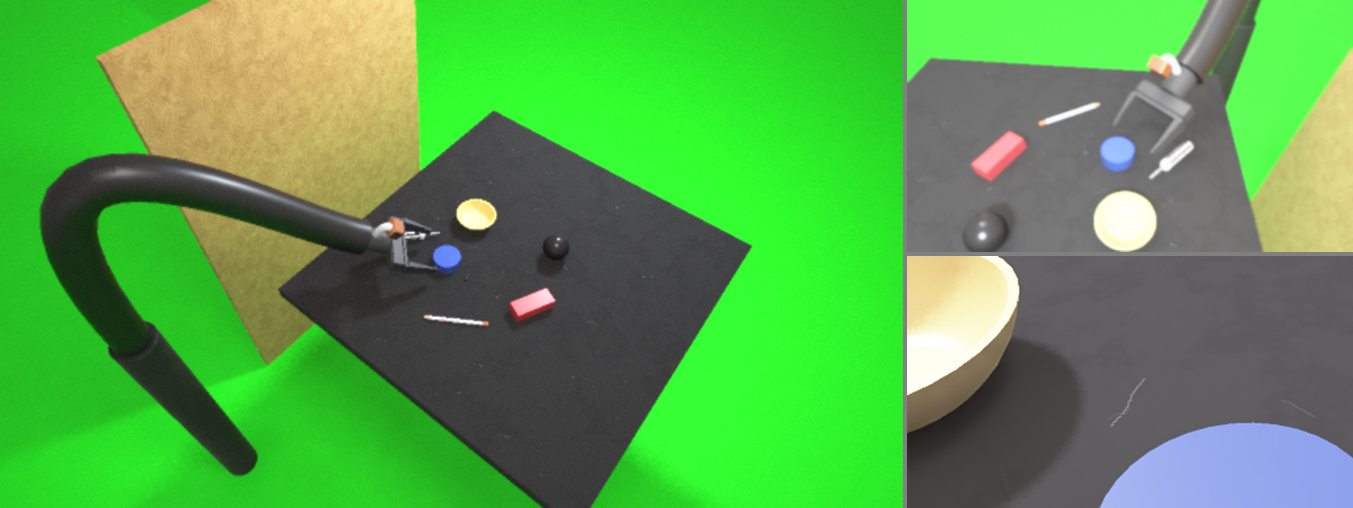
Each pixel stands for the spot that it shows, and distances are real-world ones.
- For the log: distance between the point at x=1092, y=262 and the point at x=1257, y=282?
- Close to 7 cm.
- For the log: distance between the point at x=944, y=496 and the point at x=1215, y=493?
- Close to 8 cm.
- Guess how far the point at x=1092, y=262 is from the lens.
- Roughly 28 cm from the viewpoint.
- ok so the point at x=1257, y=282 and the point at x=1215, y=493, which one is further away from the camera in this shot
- Looks like the point at x=1257, y=282.
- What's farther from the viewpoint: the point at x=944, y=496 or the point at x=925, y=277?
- The point at x=925, y=277.
